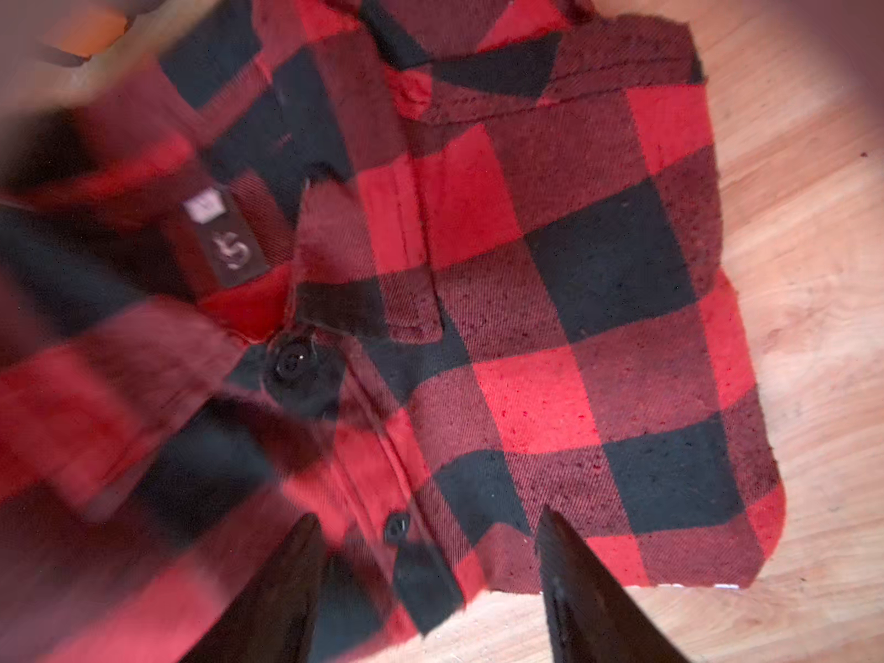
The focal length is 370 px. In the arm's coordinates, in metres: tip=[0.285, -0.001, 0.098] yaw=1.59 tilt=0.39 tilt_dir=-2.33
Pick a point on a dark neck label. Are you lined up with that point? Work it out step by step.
Dark neck label: pixel (225, 241)
Where the gripper would land: (478, 422)
Offset right in the picture ≈ -0.120 m
Offset up in the picture ≈ 0.069 m
Picture right, in the arm's axes = (cos(yaw), sin(yaw)) = (cos(1.59), sin(1.59)) = (-0.019, 1.000)
Picture up, in the arm's axes = (-sin(yaw), cos(yaw)) = (-1.000, -0.019)
Move = offset right × picture right + offset up × picture up = -0.120 × (-0.019, 1.000) + 0.069 × (-1.000, -0.019) = (-0.067, -0.121) m
Target = tip + move = (0.285, -0.001) + (-0.067, -0.121) = (0.218, -0.122) m
Length of the move = √((-0.067)² + (-0.121)²) = 0.138 m
Lined up (within 0.02 m)? 0.138 ≥ 0.02, so no
